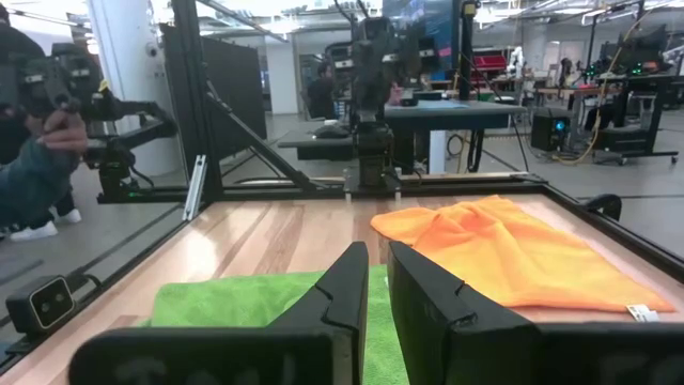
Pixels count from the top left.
Where along the depth axis is the small white tag at pixel x=642, y=313, counting from the camera?
=> ~364 millimetres
The bright orange microfiber towel at pixel x=526, y=262: lateral and vertical shift needed to align the TCP?
=> right 236 millimetres; down 193 millimetres
Should the end effector go left or right so it's aligned with the small white tag at pixel x=642, y=313?
=> right
Teleop check: in the wrist view, should I jog up or down to line up with the small white tag at pixel x=642, y=313, and how far?
=> down 191 millimetres
